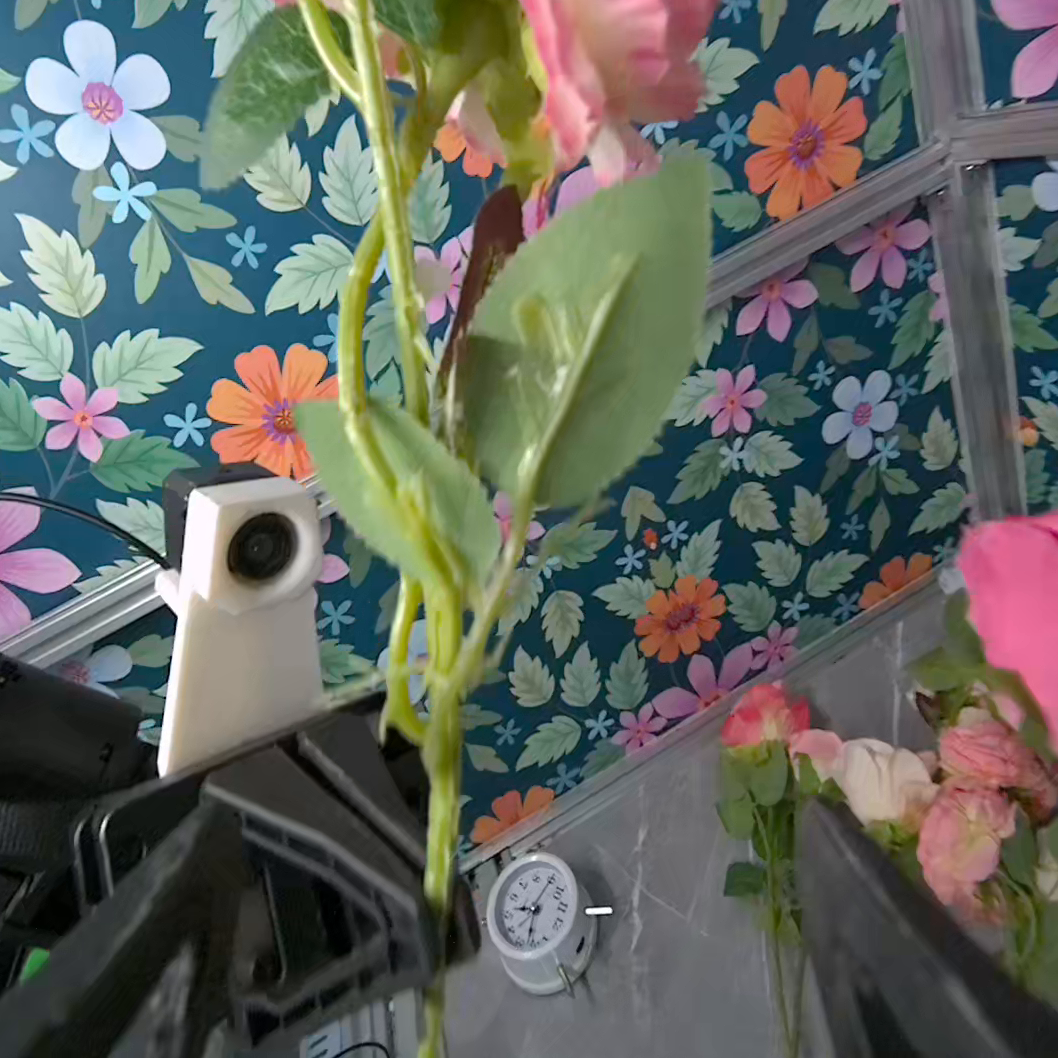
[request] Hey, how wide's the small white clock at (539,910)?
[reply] 84 millimetres
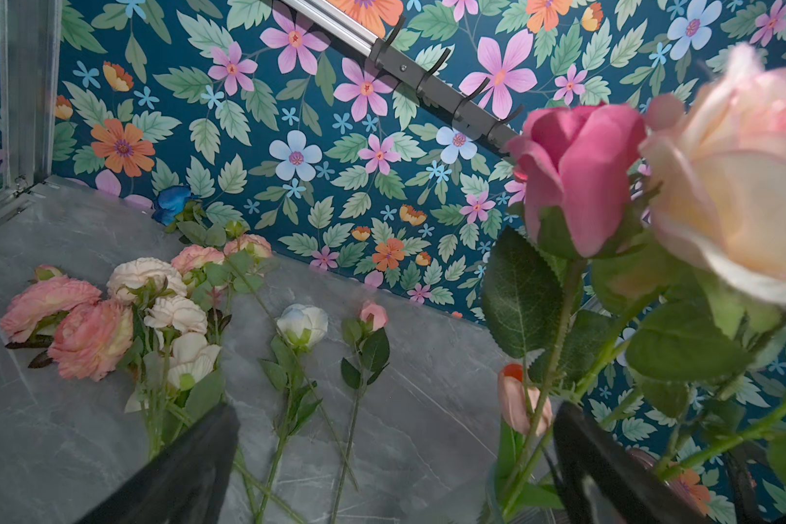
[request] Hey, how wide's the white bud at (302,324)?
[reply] 66 millimetres
